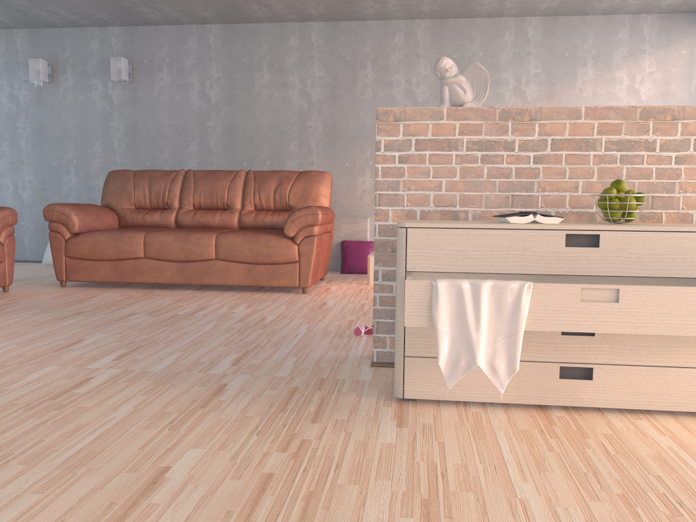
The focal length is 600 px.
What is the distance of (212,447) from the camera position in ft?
5.45

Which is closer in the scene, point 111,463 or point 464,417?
point 111,463

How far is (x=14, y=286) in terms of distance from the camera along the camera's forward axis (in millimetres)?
4727

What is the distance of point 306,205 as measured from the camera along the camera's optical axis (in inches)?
201

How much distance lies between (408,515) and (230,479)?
0.45 meters

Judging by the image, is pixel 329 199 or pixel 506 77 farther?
pixel 506 77

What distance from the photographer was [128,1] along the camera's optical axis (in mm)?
5424

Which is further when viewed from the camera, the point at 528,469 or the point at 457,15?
the point at 457,15

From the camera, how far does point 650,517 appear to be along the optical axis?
51.6 inches

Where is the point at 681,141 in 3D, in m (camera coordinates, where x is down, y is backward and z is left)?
(-0.45, -2.29, -1.27)

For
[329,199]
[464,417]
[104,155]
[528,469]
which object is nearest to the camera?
[528,469]

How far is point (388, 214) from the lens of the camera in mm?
2442

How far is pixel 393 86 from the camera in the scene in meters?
5.96

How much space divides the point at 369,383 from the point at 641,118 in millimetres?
1444

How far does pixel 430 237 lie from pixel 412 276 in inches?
8.4

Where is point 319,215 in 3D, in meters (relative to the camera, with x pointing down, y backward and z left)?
(-0.33, -4.40, 0.21)

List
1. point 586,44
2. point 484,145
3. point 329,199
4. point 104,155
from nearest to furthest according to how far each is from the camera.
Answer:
point 484,145
point 329,199
point 586,44
point 104,155

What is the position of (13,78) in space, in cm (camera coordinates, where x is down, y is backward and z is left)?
(-194, -640, 355)

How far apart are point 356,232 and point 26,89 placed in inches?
151

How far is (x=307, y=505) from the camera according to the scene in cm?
135

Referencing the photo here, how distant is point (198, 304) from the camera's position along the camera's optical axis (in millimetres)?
3972

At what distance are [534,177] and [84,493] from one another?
1867 mm

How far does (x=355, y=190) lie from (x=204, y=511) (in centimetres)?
496
